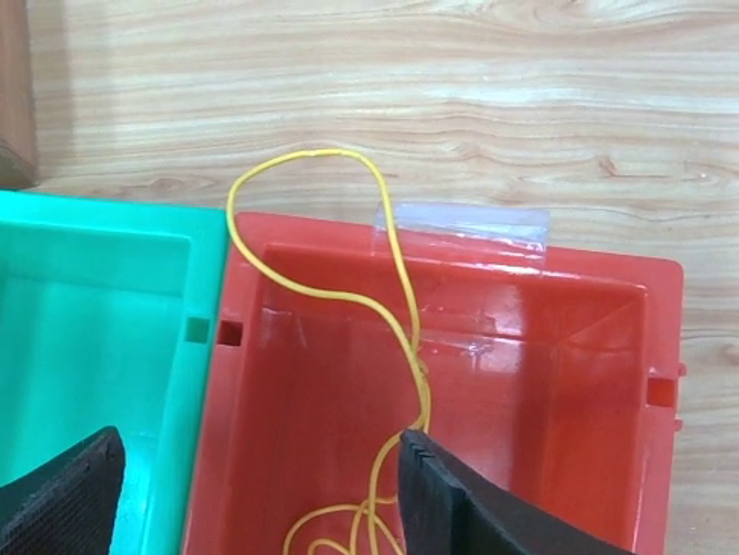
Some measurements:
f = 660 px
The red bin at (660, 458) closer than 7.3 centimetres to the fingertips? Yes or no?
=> no
